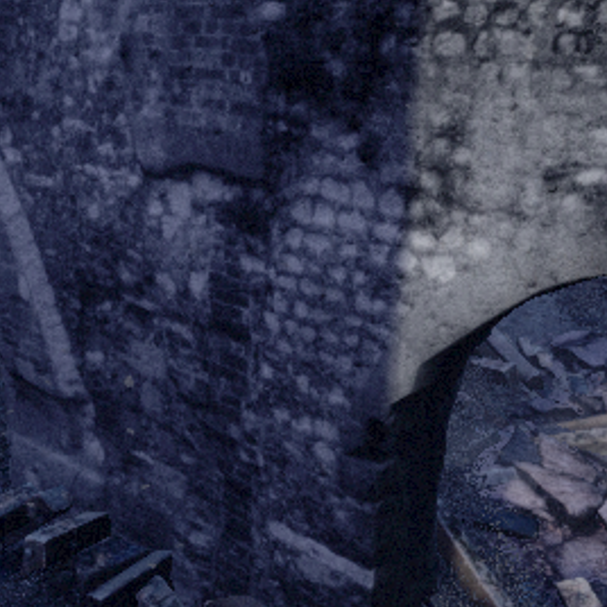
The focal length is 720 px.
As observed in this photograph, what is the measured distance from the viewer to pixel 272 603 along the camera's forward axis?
14.5 feet

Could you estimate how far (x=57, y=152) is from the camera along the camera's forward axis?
4.50 metres

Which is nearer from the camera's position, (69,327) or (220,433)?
(220,433)

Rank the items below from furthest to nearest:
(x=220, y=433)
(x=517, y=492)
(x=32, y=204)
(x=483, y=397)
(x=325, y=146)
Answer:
1. (x=483, y=397)
2. (x=517, y=492)
3. (x=32, y=204)
4. (x=220, y=433)
5. (x=325, y=146)

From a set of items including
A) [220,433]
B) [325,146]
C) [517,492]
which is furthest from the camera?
[517,492]

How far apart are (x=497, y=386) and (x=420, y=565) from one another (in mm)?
3589

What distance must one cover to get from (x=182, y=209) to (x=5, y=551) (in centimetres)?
295

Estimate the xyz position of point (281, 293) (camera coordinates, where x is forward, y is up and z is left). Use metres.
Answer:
(3.70, 0.06, 0.09)

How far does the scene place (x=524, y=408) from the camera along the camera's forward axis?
286 inches

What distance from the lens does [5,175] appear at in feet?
16.2

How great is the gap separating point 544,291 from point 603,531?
3690 mm

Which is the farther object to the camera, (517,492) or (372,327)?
(517,492)

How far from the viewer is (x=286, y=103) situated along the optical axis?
133 inches

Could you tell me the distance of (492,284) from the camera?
9.66ft

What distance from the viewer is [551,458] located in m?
6.37

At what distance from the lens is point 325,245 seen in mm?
3456

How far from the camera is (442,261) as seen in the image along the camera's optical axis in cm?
309

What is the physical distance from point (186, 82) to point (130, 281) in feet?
4.36

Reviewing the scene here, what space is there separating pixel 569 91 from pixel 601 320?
7.92 m

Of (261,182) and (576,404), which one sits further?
(576,404)

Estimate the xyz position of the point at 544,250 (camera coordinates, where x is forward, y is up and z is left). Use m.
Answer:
(2.76, 0.21, -0.96)

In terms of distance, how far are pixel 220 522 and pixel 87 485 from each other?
120cm

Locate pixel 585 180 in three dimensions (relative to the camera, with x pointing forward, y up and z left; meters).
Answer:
(2.60, 0.47, -1.07)
